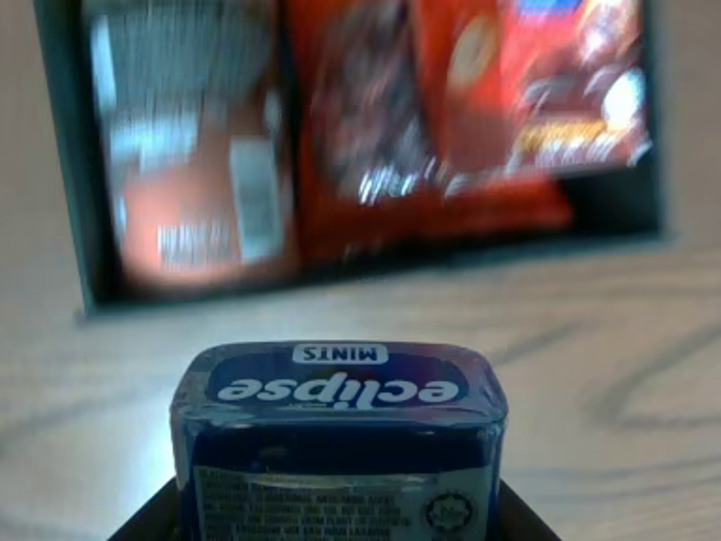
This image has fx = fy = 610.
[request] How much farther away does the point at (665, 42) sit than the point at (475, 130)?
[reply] By about 9.5 cm.
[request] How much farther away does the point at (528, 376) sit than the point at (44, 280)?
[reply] By about 4.2 cm.
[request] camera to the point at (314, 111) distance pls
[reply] That's 23.6 cm.
